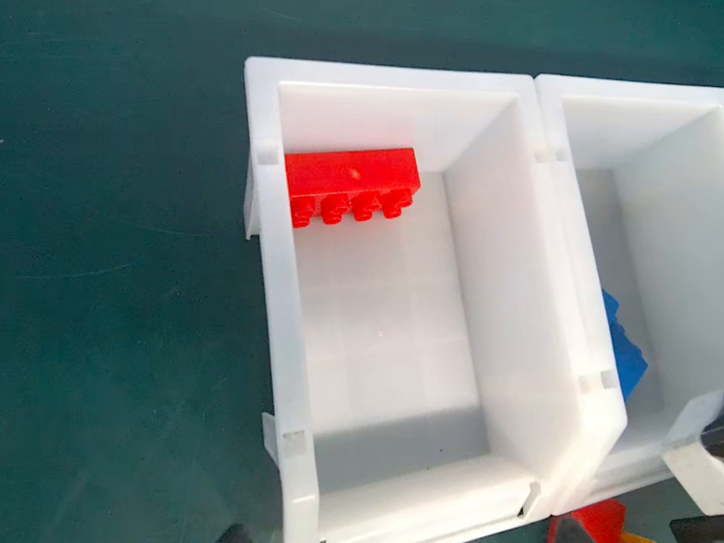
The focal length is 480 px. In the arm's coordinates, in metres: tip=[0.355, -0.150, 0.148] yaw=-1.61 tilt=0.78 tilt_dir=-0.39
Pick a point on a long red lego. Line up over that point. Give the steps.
Long red lego: at (350, 187)
Where the gripper would land: (300, 451)
Error right in the picture ≈ 0.013 m
Error up in the picture ≈ 0.109 m
Picture right, in the arm's axes = (cos(yaw), sin(yaw)) = (cos(-1.61), sin(-1.61)) = (-0.039, -0.999)
Picture up, in the arm's axes = (-sin(yaw), cos(yaw)) = (0.999, -0.039)
Move = error right × picture right + error up × picture up = 0.013 × (-0.039, -0.999) + 0.109 × (0.999, -0.039) = (0.108, -0.017) m
New position = tip + move = (0.355, -0.150) + (0.108, -0.017) = (0.463, -0.167) m
Length of the move = √(0.108² + (-0.017)²) = 0.109 m
Lined up before moving (within 0.02 m)? 0.109 ≥ 0.02, so no
